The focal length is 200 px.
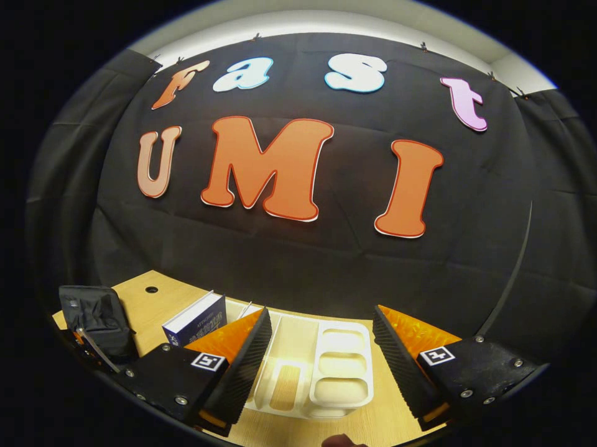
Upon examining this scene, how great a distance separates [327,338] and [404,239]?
0.35m

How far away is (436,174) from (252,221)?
20.82 inches

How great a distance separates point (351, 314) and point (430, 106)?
0.78m

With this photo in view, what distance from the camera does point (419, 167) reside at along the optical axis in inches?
16.87

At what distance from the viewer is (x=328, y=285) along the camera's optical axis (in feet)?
1.84

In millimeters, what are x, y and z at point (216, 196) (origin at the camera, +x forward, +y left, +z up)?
(546, 242, 90)

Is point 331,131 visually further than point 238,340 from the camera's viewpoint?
Yes

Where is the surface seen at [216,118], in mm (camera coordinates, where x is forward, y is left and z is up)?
(501, 262, 367)

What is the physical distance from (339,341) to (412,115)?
0.64 meters

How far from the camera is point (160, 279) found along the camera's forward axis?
681mm

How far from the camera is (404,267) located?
1.641 ft

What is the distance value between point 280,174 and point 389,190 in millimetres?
282

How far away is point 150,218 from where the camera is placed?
2.057 feet

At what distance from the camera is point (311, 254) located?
0.54 meters

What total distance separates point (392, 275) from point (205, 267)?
2.002 ft

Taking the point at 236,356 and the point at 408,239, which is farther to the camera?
the point at 408,239

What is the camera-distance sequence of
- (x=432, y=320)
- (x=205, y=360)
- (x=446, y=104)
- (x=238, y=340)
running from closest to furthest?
(x=205, y=360), (x=238, y=340), (x=446, y=104), (x=432, y=320)

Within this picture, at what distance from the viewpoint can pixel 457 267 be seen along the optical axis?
1.517 feet

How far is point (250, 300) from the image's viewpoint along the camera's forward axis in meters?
0.64

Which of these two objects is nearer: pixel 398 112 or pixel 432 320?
pixel 398 112

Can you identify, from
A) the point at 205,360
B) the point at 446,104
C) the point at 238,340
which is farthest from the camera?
the point at 446,104

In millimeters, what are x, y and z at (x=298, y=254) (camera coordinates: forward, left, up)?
(548, 0, -97)

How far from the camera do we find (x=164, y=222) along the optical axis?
0.62 meters
